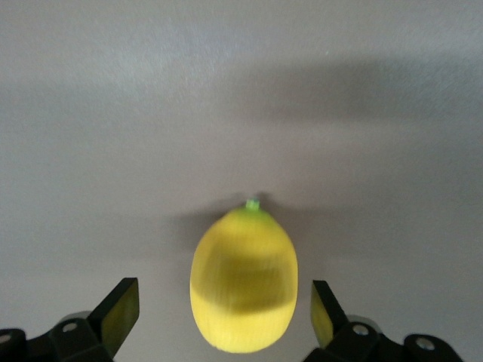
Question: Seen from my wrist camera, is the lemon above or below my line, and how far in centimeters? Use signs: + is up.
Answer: +2.0

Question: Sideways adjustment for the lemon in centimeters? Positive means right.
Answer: +1.0

